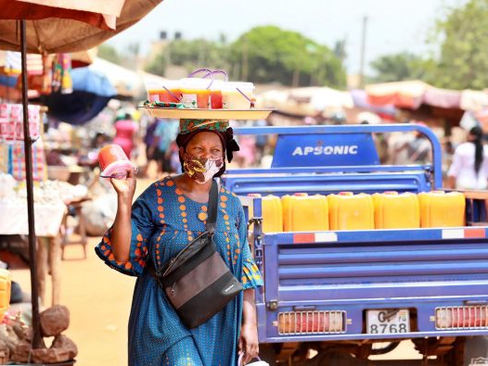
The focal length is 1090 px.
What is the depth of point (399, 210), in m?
7.020
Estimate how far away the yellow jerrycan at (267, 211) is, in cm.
680.5
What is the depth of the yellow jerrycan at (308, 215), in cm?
688.7
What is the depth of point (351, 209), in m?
6.949
